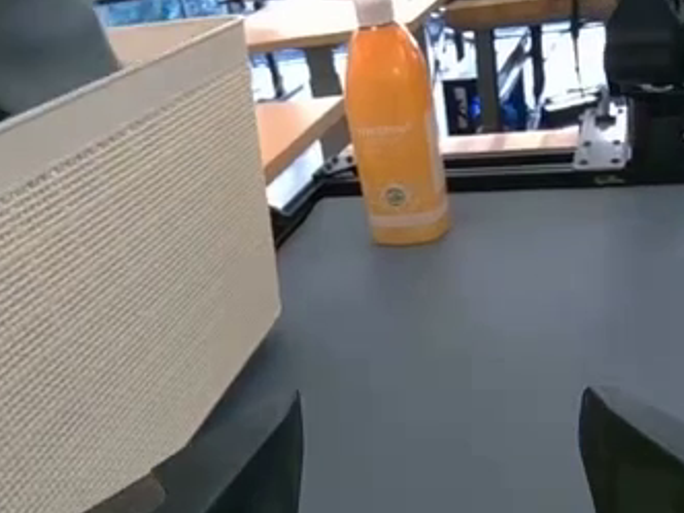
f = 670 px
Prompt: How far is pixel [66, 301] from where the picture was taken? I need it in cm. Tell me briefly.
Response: The camera is separated from pixel [66, 301] by 29.7 cm.

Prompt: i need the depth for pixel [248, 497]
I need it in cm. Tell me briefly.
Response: The range from the camera to pixel [248, 497] is 7.6 cm.

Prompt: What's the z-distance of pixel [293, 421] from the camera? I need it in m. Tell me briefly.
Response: Relative to the camera, pixel [293, 421] sits at a depth of 0.097 m.

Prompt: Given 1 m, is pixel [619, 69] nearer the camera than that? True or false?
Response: True

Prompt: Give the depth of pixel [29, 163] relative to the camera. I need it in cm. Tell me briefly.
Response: In this image, the depth of pixel [29, 163] is roughly 26.7 cm.

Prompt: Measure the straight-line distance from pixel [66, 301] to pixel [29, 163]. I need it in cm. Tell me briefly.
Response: The 3D distance between pixel [66, 301] and pixel [29, 163] comes to 6.3 cm.

